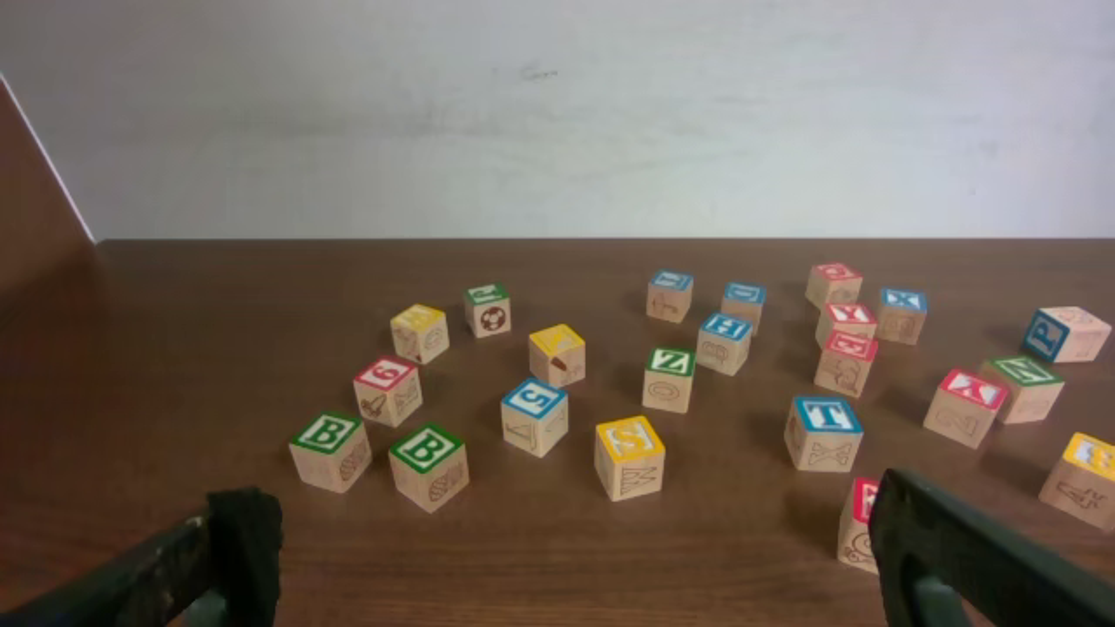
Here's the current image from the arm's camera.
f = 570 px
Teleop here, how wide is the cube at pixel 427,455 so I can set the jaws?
about 1.6in
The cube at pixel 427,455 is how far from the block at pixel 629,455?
about 4.2in
